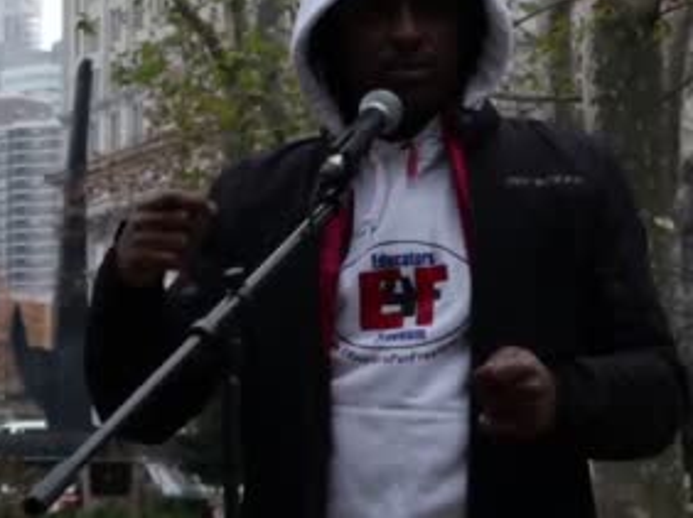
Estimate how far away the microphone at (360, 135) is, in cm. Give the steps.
Edge pixels: (389, 90), (326, 193)
True size across the line of sight ≈ 13.9 cm
Size in the image = √((389 - 326)² + (193 - 90)²) = 121 px
Focal length ≈ 2640 px
Distance = focal length × true size / size in the image = 2640 × 13.9 / 121 = 303.3 cm
